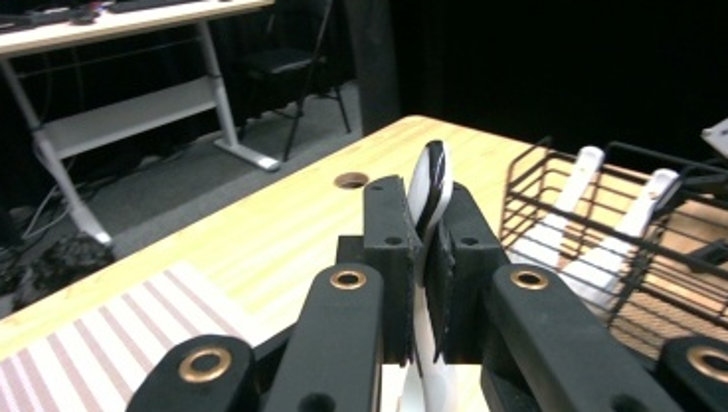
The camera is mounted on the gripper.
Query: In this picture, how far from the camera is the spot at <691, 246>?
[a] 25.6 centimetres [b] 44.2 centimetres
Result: b
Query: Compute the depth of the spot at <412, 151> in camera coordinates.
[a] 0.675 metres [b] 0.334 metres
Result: a
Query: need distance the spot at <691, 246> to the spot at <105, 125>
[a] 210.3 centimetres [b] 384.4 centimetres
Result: a
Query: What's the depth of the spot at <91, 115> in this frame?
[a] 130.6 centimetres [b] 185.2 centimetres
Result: b
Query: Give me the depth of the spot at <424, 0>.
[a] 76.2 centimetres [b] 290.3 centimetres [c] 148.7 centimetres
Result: c
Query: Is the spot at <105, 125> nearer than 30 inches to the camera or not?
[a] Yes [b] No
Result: b
